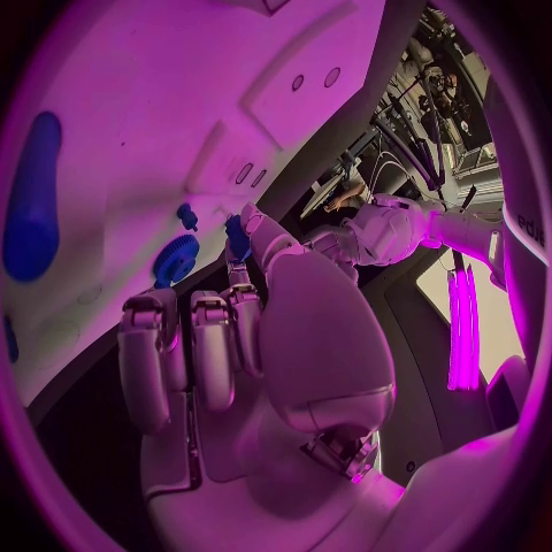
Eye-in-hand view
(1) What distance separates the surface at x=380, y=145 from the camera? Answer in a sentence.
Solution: The distance from the camera to the surface at x=380, y=145 comes out to 967 mm.
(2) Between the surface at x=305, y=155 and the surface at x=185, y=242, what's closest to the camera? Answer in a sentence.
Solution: Between the surface at x=185, y=242 and the surface at x=305, y=155, the nearer to the camera turns out to be the surface at x=185, y=242.
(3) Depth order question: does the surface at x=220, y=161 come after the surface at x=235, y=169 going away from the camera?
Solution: no
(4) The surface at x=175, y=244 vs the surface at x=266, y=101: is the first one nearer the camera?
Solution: no
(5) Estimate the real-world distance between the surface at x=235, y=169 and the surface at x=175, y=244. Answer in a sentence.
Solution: From the surface at x=235, y=169 to the surface at x=175, y=244 it is 89 mm.
